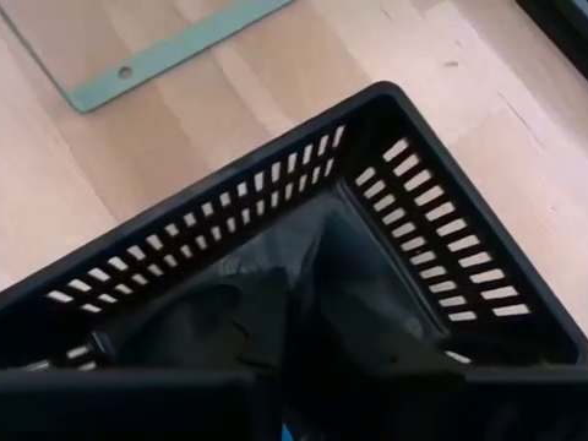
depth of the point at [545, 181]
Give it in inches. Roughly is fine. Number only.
8
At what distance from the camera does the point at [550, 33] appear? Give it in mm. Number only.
225
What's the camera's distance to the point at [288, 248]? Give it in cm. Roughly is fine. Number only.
18
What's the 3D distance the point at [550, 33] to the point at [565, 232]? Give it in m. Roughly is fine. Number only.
0.11
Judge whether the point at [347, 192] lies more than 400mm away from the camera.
Nope
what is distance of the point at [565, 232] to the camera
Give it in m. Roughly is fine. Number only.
0.20
